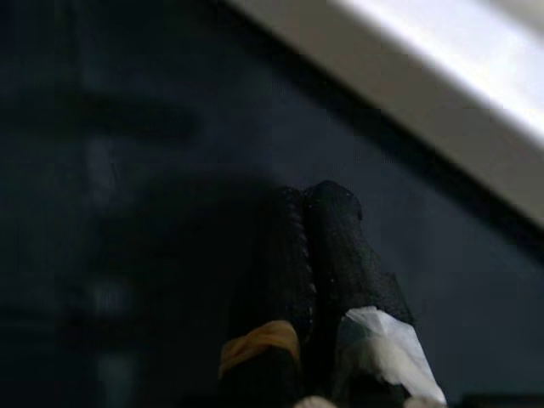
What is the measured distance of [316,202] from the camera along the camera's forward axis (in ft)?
0.251

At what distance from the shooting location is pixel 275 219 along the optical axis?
0.071 m

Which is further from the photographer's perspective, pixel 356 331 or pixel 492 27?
pixel 492 27

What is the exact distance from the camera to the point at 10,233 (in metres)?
0.098

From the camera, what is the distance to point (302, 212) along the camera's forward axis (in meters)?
0.075

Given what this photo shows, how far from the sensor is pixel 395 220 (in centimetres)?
10.8

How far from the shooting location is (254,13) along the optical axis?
0.105 metres

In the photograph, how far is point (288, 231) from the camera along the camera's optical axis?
0.219ft

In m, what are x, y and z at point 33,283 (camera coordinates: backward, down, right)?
(-0.097, 0.024, -0.068)

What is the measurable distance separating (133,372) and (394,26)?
0.369ft

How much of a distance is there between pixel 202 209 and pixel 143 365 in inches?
1.81

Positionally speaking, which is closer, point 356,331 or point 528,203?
point 356,331

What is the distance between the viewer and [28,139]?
9.6 cm

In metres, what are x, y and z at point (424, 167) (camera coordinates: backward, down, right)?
(-0.110, -0.010, 0.049)

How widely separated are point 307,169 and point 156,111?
4.9 centimetres

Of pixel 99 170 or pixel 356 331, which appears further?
pixel 99 170

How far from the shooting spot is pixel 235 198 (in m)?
0.102

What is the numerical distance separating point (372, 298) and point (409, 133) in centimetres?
6.9

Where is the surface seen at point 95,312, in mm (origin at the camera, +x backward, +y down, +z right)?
(-97, 32, -50)

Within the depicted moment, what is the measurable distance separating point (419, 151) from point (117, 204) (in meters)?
0.094
